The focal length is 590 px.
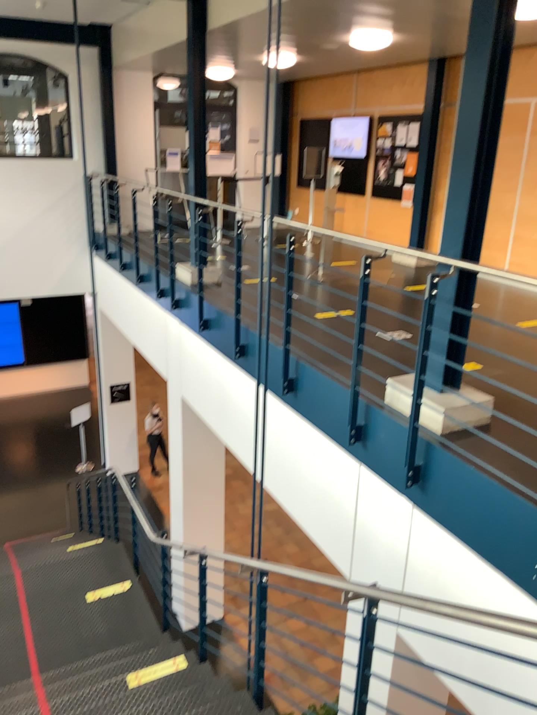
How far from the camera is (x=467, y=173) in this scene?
10.2 ft

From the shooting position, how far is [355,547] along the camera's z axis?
157 inches

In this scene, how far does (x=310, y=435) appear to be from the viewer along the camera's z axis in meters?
4.43

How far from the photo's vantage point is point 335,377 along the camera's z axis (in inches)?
169

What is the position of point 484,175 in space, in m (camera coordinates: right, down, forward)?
(1.14, -0.91, 3.12)

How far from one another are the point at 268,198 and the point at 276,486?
2.96m

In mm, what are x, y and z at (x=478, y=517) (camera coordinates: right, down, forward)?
(1050, 833, 2955)

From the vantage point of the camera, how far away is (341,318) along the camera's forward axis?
16.0 feet

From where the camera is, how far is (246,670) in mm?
3312

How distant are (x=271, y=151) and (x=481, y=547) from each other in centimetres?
216

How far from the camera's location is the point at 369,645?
2.26m

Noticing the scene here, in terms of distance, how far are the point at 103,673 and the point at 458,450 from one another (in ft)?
9.44

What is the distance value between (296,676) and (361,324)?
1898 mm

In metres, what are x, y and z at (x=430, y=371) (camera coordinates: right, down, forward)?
(0.90, 0.12, 3.27)

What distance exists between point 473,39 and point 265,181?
1.37m

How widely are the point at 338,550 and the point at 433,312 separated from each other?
2.04 metres

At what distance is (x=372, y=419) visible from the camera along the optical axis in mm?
3682

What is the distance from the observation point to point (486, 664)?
297cm
